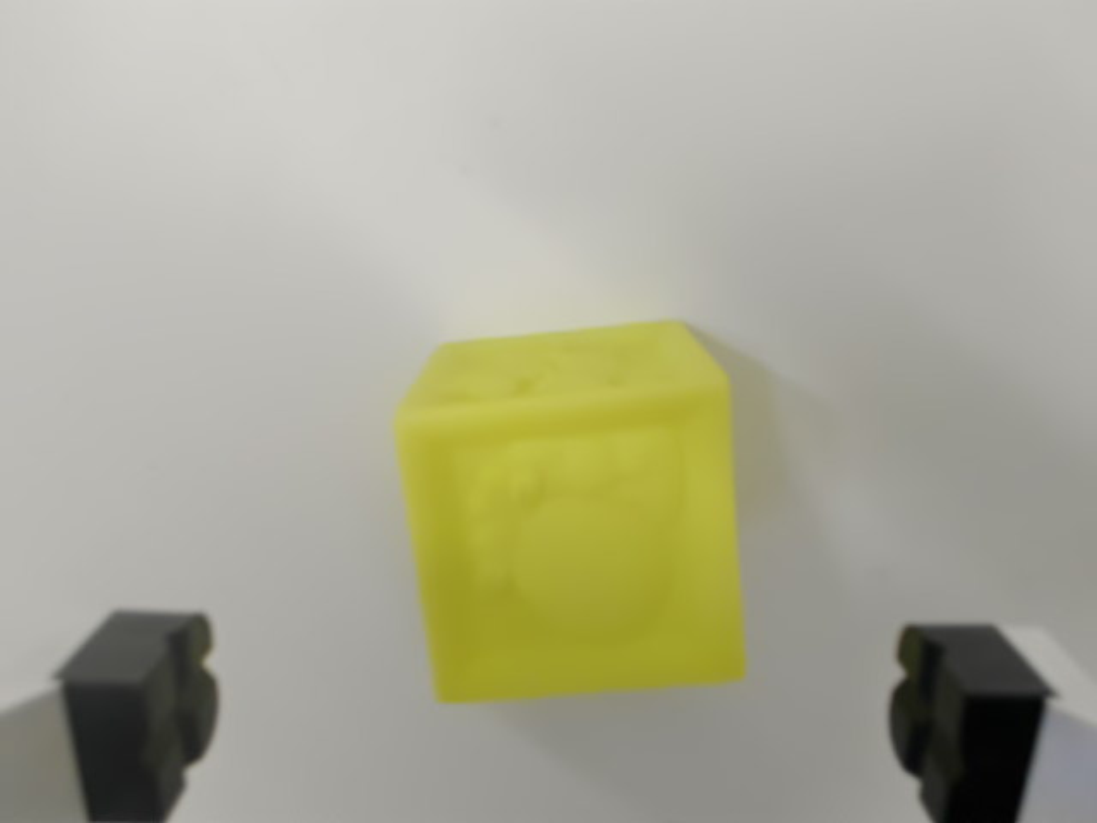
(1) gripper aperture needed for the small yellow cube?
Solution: about 5.4 centimeters
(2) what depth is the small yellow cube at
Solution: about 14.2 centimeters
